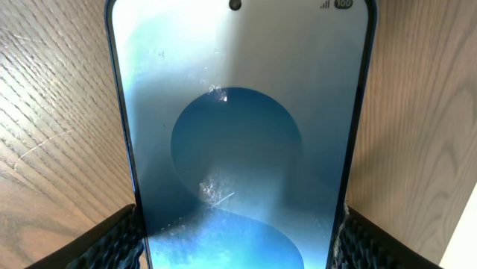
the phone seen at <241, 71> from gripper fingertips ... 5.8 centimetres
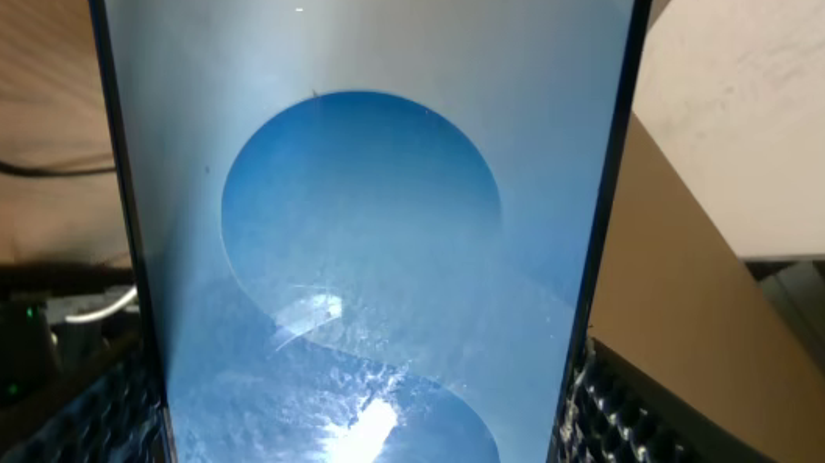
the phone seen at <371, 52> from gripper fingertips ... 5.7 centimetres
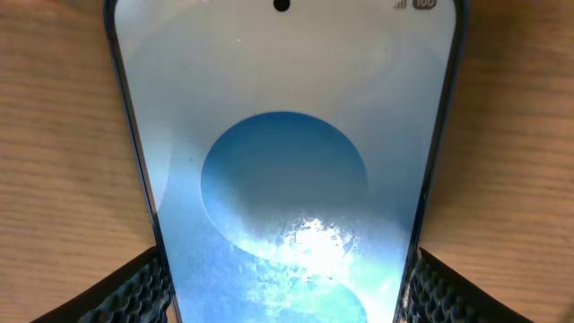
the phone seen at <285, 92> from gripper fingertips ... 5.6 centimetres
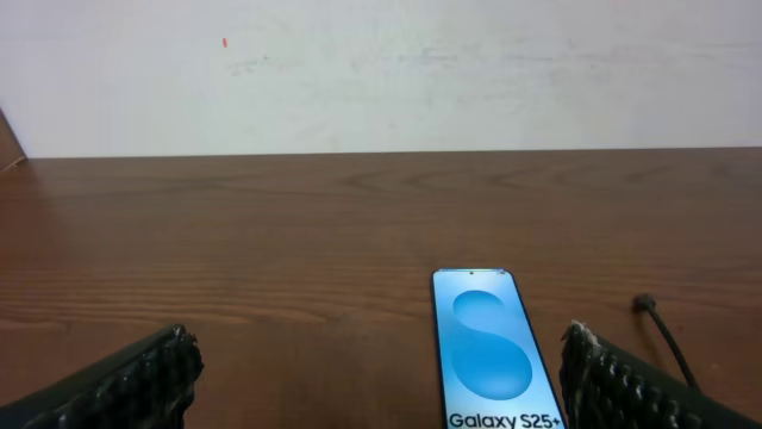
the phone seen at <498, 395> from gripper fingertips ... 20.3 centimetres
